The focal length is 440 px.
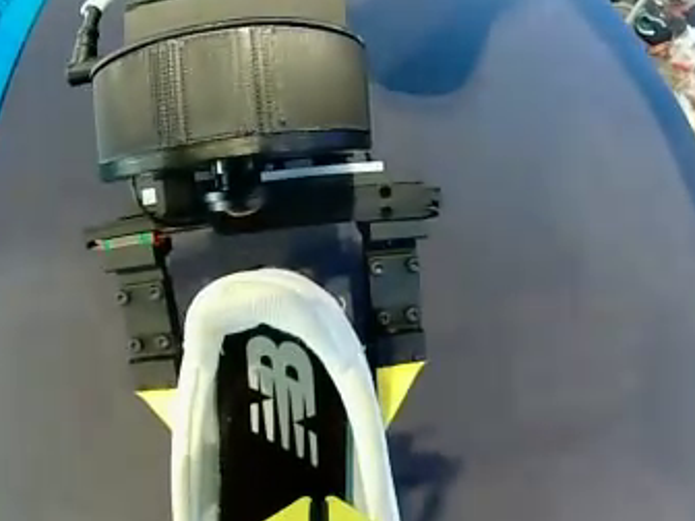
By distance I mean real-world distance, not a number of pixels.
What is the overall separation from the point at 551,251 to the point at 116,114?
25.2 cm

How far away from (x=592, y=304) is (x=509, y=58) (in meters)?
0.209

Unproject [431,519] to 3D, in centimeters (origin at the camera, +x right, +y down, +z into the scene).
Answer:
(4.6, 13.2, 19.5)

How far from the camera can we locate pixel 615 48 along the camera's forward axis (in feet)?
1.164

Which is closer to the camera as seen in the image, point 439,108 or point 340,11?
point 340,11

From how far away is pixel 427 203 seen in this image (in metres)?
0.154

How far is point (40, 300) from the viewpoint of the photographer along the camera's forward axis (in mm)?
220

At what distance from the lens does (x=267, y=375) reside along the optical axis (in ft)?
0.597

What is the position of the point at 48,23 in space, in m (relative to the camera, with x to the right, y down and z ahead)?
(-0.287, -0.255, 0.316)

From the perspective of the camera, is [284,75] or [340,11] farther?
[340,11]

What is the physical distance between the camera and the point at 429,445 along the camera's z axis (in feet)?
0.688

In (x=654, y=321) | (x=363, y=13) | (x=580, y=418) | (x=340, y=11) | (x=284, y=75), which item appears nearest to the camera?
(x=284, y=75)

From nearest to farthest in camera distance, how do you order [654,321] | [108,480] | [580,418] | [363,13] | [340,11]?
1. [340,11]
2. [108,480]
3. [580,418]
4. [654,321]
5. [363,13]

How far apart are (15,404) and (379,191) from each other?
237mm

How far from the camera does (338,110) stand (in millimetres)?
85

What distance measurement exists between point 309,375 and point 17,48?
408 millimetres

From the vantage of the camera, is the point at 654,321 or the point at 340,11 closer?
the point at 340,11

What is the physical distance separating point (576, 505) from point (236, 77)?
26.5 centimetres

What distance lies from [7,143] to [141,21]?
9.93 inches

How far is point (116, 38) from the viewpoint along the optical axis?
30.4cm

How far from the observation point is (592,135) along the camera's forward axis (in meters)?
0.300

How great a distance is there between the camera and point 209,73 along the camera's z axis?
0.076 metres

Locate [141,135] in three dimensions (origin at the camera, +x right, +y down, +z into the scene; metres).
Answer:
(-0.039, -0.026, 0.077)
